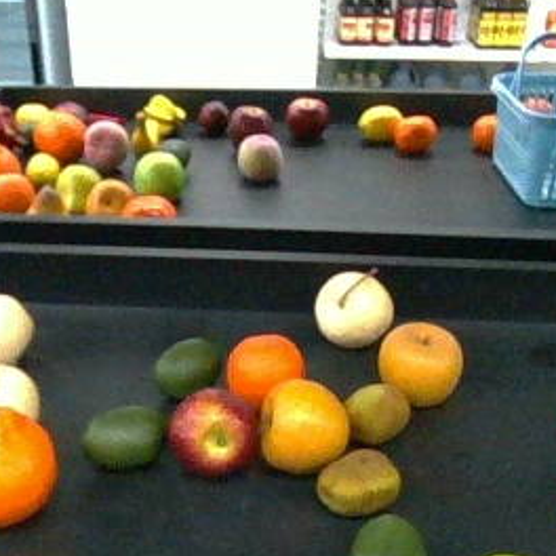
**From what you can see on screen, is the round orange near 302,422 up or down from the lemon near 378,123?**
Down

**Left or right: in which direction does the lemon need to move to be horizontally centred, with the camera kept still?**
Left

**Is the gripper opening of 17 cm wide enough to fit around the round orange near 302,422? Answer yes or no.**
Yes

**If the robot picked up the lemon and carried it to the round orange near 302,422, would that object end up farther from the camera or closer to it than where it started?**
Closer

